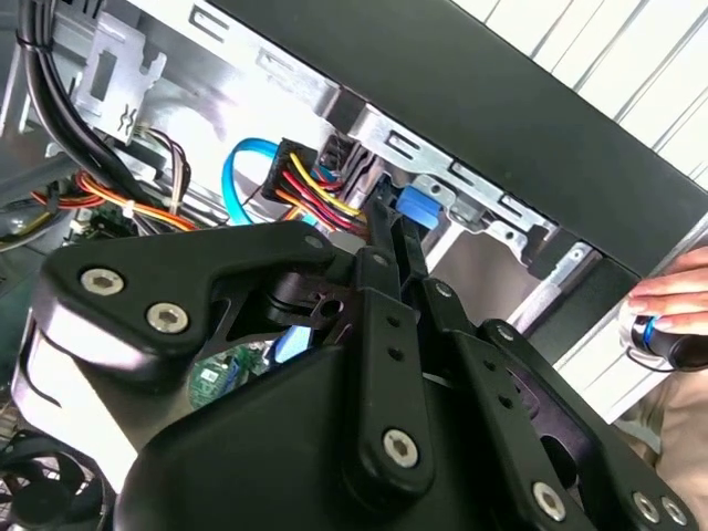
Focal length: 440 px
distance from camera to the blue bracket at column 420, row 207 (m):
0.162
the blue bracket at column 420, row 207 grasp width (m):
0.011
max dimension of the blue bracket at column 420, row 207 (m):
0.016
